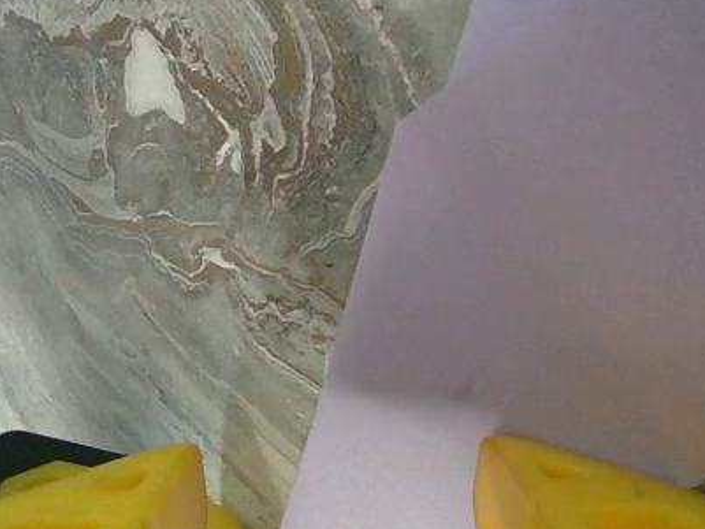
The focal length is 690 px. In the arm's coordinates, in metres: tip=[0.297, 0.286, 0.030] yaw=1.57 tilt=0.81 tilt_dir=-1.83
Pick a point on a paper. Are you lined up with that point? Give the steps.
Paper: at (630, 260)
Where the gripper would land if lowered straight down: (414, 430)
Error right in the picture ~ 0.030 m
Error up in the picture ~ 0.033 m
Picture right, in the arm's axes = (cos(yaw), sin(yaw)) = (cos(1.57), sin(1.57)) = (0.001, 1.000)
Picture up, in the arm's axes = (-sin(yaw), cos(yaw)) = (-1.000, 0.001)
Move = error right * picture right + error up * picture up = 0.030 * (0.001, 1.000) + 0.033 * (-1.000, 0.001) = (-0.033, 0.030) m
Target = tip + move = (0.297, 0.286) + (-0.033, 0.030) = (0.264, 0.316) m
Distance to move = sqrt((-0.033)**2 + 0.030**2) = 0.045 m
Lined up (within 0.02 m)? 0.045 >= 0.02, so no
